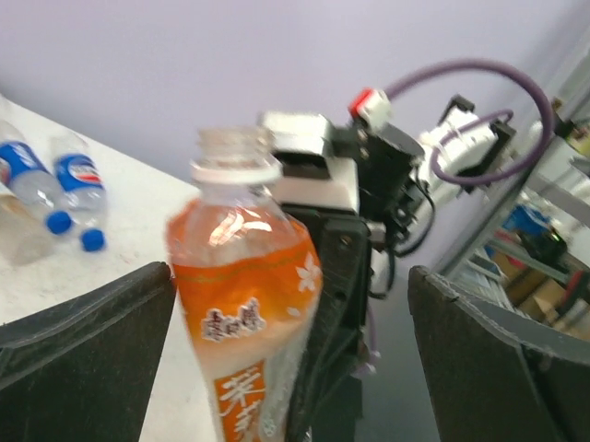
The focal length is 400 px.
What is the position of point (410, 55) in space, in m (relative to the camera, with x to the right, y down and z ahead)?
(0.198, -0.282, 0.677)

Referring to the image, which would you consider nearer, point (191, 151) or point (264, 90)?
point (264, 90)

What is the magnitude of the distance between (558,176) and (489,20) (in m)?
0.291

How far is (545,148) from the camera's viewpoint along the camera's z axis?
619mm

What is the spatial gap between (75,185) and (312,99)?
1.377 ft

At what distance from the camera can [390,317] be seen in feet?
2.375

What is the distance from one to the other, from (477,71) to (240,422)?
710 mm

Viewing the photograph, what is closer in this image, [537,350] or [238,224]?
[537,350]

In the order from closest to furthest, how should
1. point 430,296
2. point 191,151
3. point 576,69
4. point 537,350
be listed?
point 537,350 → point 430,296 → point 576,69 → point 191,151

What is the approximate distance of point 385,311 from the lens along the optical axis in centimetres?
73.2

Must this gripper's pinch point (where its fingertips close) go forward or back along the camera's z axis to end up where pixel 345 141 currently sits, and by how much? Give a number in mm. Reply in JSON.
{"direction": "forward", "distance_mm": 68}

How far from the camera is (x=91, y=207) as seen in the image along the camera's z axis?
0.621 m

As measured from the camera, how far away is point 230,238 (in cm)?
12.8

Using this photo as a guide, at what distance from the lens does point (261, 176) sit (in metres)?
0.133

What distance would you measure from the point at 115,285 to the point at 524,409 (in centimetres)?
10.4

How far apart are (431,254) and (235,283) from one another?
30.21 inches

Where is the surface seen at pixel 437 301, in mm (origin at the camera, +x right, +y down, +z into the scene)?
(42, 23, 115)

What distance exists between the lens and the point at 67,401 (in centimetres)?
8.4

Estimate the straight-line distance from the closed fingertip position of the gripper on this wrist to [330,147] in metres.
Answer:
0.094

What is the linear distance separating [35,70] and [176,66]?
0.291 metres

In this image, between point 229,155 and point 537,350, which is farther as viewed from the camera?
point 229,155

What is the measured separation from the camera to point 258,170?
13.2 centimetres

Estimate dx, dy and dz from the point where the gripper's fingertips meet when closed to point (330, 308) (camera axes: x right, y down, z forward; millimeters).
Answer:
(22, 31, 75)

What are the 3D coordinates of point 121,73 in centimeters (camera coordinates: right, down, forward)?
(-33.0, -28.1, 76.2)

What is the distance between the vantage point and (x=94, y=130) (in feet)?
2.709

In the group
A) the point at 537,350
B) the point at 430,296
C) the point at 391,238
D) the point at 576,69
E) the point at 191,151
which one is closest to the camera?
the point at 537,350

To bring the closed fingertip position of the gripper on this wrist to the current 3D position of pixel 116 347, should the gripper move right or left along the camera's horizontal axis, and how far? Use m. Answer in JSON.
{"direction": "left", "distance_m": 0.045}
